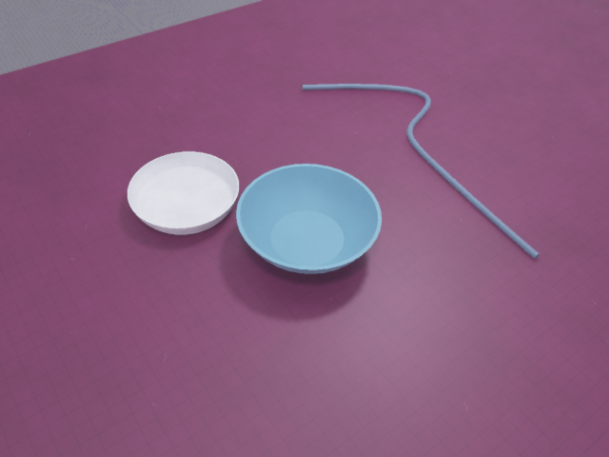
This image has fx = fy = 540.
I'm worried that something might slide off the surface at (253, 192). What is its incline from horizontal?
about 63°
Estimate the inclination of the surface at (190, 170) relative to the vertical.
about 88°
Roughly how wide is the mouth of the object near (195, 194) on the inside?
about 3.8 inches
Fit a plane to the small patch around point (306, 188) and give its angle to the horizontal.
about 52°
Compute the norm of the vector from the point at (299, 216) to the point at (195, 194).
about 3.9 inches
